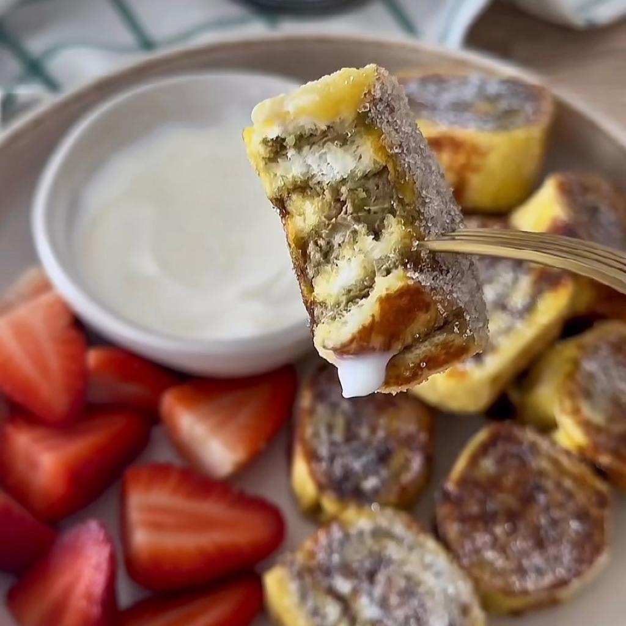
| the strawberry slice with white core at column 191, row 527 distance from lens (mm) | 306 |
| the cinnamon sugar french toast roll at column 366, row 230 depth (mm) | 235 |
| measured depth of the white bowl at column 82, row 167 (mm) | 345 |
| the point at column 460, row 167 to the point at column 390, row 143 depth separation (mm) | 113 |
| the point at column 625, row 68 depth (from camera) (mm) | 413 |
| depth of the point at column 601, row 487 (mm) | 311 |
